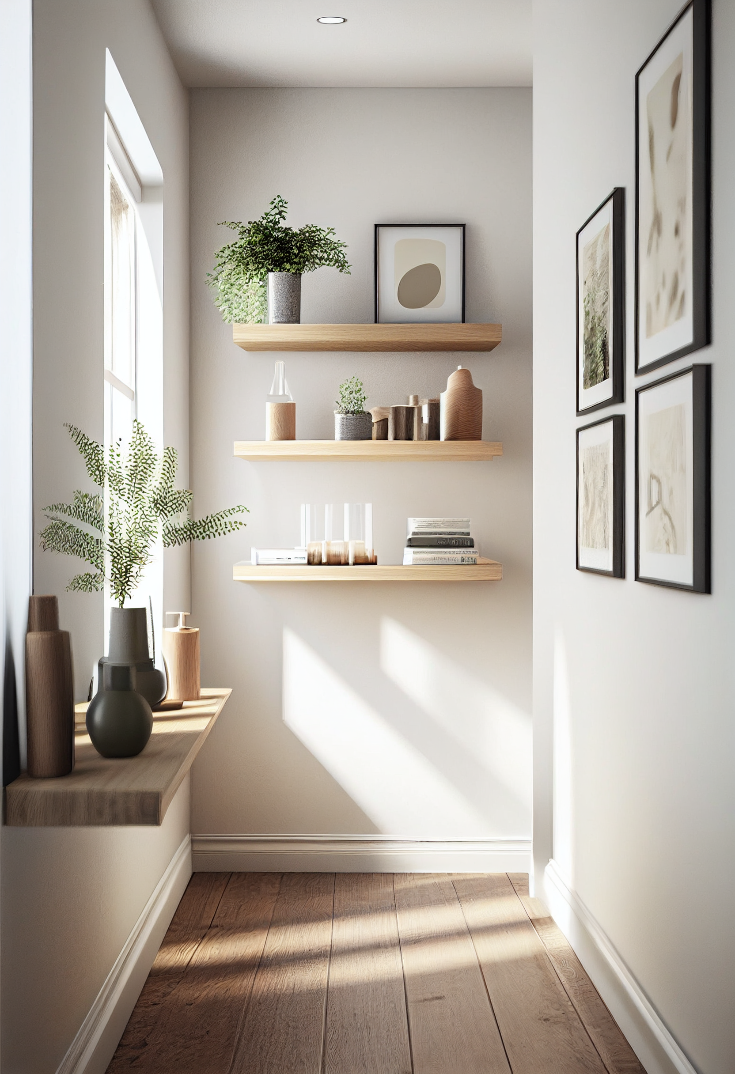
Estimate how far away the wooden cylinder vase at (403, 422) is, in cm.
301.6
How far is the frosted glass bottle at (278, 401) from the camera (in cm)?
302.9
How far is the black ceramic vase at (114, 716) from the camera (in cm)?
157.7
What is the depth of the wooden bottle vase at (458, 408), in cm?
297.5
